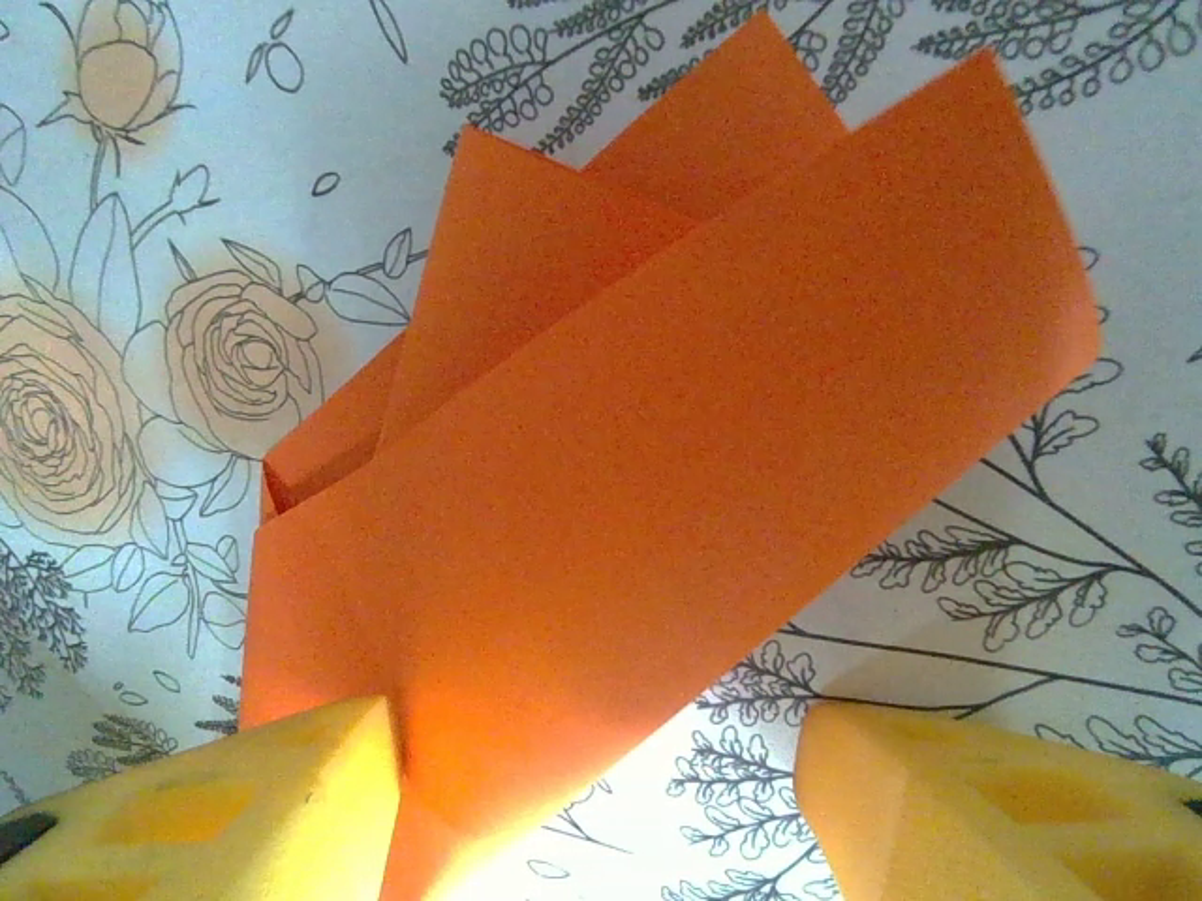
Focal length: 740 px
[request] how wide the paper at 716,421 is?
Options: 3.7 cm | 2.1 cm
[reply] 3.7 cm
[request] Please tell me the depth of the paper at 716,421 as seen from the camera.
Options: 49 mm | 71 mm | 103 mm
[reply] 71 mm
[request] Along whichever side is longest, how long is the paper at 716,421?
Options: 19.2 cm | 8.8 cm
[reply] 8.8 cm
